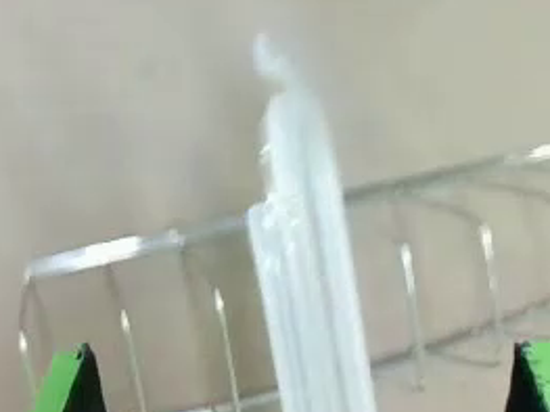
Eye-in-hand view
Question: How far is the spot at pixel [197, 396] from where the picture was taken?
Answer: 36.9 centimetres

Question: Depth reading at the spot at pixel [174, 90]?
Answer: 36.3 centimetres

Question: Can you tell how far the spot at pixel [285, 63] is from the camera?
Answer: 37.6 centimetres

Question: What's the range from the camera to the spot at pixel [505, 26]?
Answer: 40.7 centimetres

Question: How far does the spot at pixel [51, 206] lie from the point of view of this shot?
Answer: 35.0 centimetres

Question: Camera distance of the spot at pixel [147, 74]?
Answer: 36.0 centimetres

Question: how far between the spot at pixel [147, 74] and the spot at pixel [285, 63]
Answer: 7.0 centimetres

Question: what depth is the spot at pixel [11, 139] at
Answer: 34.5 centimetres

